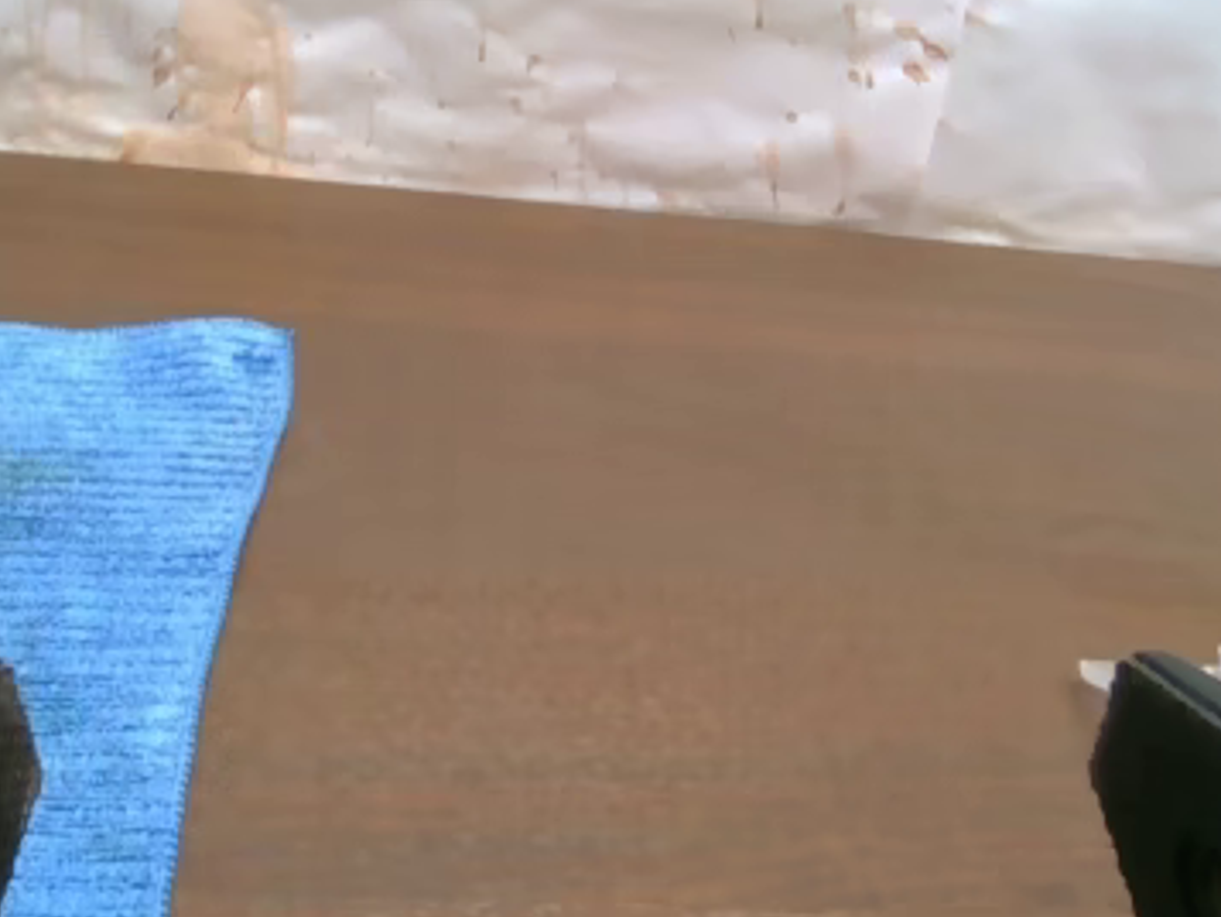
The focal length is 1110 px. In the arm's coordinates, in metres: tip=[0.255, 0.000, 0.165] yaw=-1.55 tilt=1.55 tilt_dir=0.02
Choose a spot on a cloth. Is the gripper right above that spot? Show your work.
Cloth: at (18, 521)
Going straight down, the gripper lands: below the image
Gap right in the image ≈ -0.156 m
Gap up in the image ≈ 0.196 m
Image right, in the arm's axes = (cos(yaw), sin(yaw)) = (cos(-1.55), sin(-1.55)) = (0.021, -1.000)
Image up, in the arm's axes = (-sin(yaw), cos(yaw)) = (1.000, 0.021)
Move = gap right · image right + gap up · image up = -0.156 · (0.021, -1.000) + 0.196 · (1.000, 0.021) = (0.193, 0.160) m
Target = tip + move = (0.255, 0.000) + (0.193, 0.160) = (0.448, 0.160) m
Distance to move = √(0.193² + 0.160²) = 0.251 m
Lined up (within 0.02 m)? 0.251 ≥ 0.02, so no
